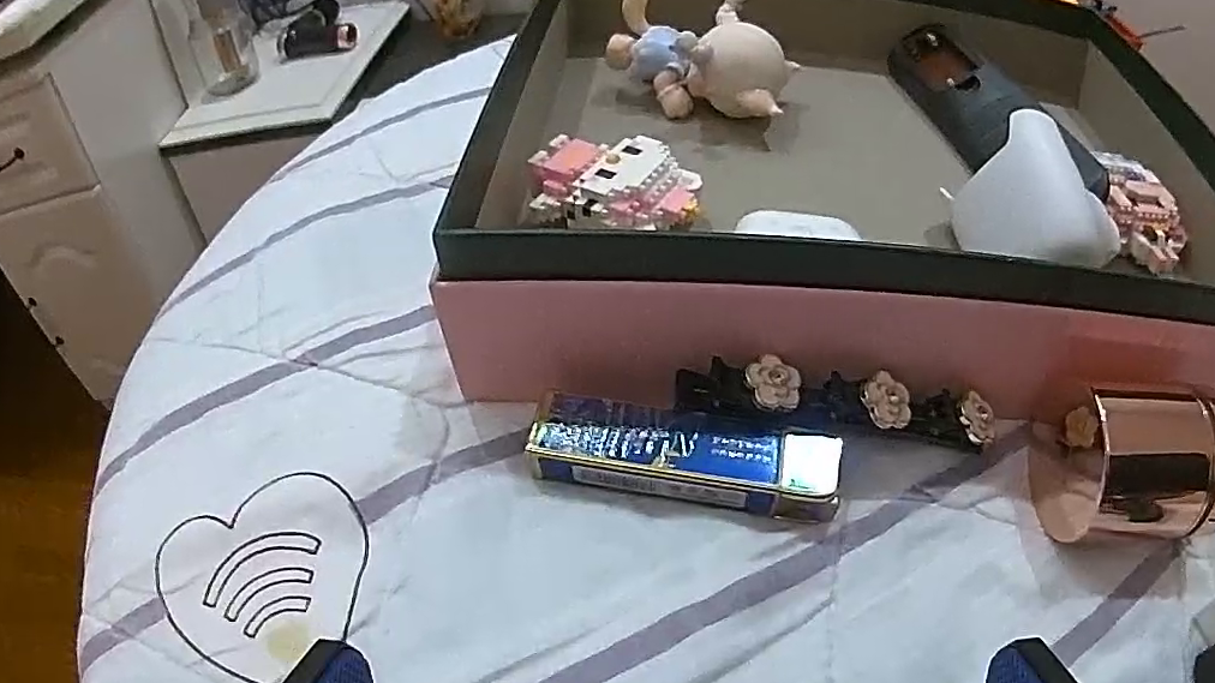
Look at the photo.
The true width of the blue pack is 2.2 cm.
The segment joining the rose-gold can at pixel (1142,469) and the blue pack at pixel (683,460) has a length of 11.8 cm.
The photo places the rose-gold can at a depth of 15.9 cm.
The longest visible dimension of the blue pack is 7.9 cm.
